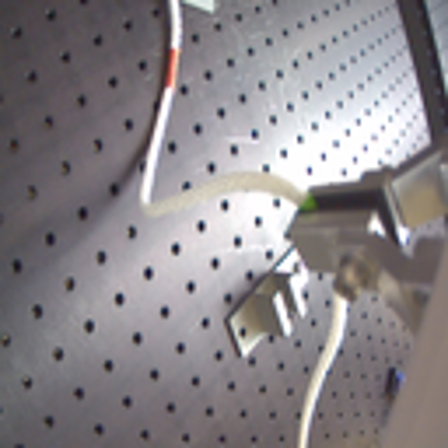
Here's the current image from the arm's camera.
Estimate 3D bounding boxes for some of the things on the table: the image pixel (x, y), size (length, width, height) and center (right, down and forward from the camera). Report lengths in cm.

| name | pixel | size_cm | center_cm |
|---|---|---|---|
| metal bracket | [271, 309] | [8.4, 4.3, 2.8] | [4.6, 5.4, 29.7] |

